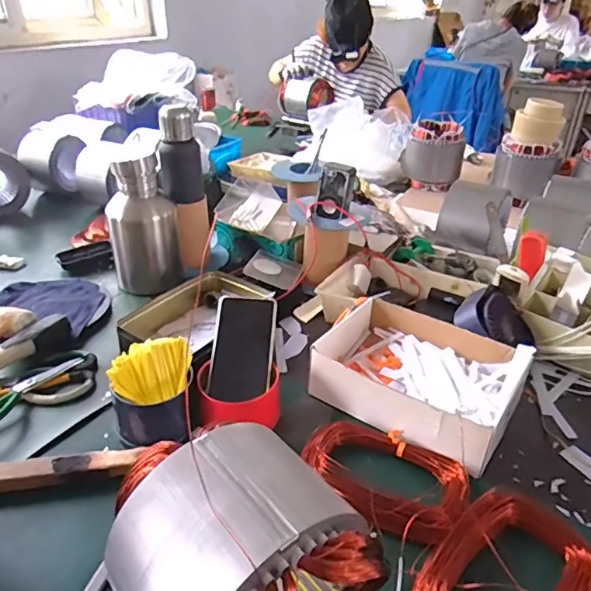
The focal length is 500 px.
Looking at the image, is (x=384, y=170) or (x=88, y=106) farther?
(x=88, y=106)

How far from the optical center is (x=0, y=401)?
641 mm

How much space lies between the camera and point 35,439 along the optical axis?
619 mm

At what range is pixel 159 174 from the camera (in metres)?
0.907

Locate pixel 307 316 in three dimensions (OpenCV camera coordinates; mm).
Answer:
(20, 37, 889)

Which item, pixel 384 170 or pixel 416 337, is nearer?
pixel 416 337

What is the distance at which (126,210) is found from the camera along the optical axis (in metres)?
0.878

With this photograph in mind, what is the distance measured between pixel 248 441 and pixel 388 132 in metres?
1.379

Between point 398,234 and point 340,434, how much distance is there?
554 millimetres

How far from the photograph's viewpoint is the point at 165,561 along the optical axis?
0.307 m

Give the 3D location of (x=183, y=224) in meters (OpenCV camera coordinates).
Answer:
(-0.219, -0.140, 0.975)

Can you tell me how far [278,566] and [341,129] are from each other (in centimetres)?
141.4

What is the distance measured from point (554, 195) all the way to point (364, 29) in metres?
1.157

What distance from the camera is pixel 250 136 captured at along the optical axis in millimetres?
2138

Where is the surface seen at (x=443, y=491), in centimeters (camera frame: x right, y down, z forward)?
(15.8, 21.1, 54.1)

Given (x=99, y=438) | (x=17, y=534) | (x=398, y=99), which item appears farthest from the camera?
(x=398, y=99)

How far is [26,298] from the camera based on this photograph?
2.873 feet

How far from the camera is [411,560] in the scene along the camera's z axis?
48.5 cm

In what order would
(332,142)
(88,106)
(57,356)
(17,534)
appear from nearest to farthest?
1. (17,534)
2. (57,356)
3. (332,142)
4. (88,106)

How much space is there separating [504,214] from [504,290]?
0.293 meters

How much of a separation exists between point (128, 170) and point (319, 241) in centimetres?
34.9

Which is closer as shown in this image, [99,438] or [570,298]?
[99,438]

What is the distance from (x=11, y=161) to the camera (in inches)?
50.44
